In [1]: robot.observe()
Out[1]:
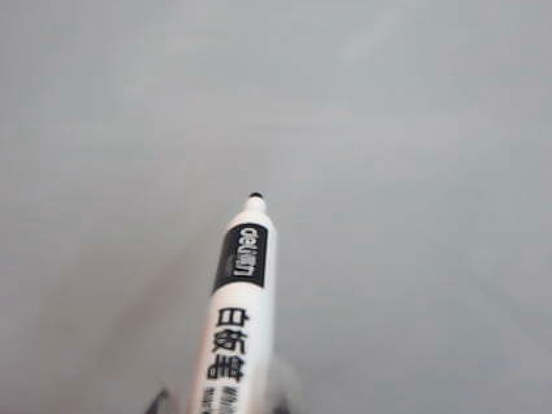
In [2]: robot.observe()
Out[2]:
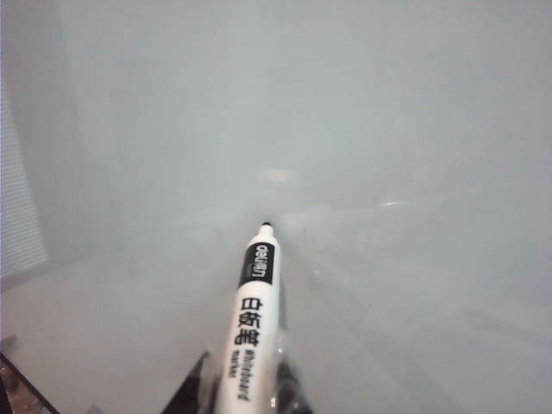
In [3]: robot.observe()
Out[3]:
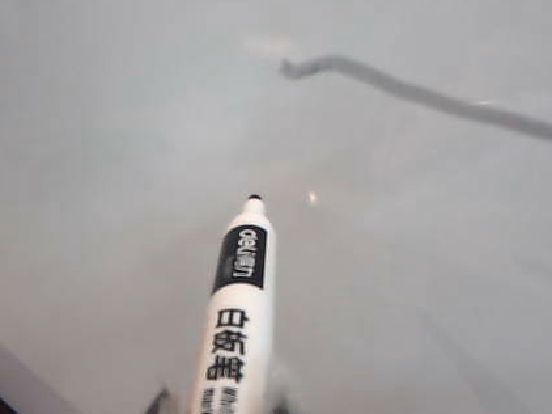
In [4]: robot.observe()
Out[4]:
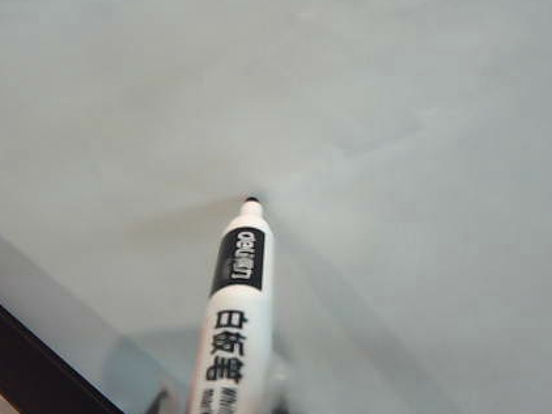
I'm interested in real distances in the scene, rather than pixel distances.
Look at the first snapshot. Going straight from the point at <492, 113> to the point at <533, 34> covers 4.0 cm.
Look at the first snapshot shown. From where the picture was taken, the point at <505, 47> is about 26.6 cm away.
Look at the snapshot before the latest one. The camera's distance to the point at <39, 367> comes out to 48.3 cm.
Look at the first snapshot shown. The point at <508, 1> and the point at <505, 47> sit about 2.1 cm from each other.
